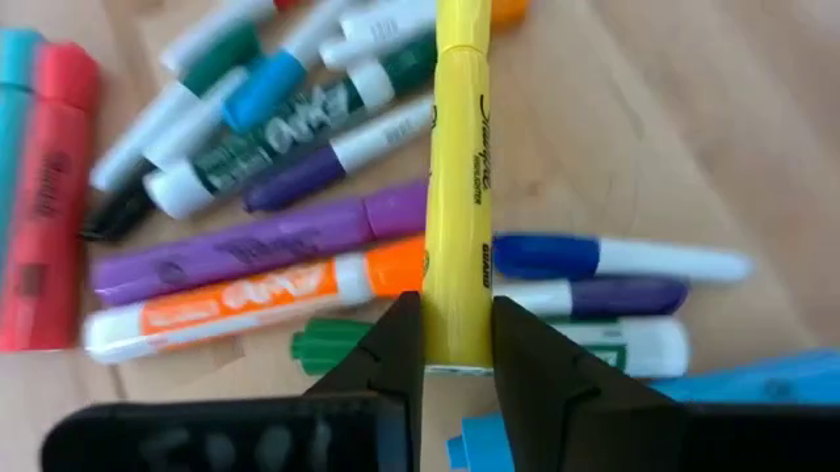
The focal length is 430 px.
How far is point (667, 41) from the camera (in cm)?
16.8
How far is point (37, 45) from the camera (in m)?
0.167
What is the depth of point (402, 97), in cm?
16.3
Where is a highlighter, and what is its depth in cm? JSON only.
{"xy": [40, 303], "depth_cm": 14.1}
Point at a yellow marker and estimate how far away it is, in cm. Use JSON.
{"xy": [460, 266], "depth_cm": 10.5}
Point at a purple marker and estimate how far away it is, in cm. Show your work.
Location: (324, 230)
Edges: (256, 222), (268, 269)
Apparent size = √((268 - 256)² + (269 - 222)²) = 49 px
Physical size ≈ 1.6 cm
Distance = focal length · physical size / apparent size = 430 · 1.6 / 49 = 14.0 cm
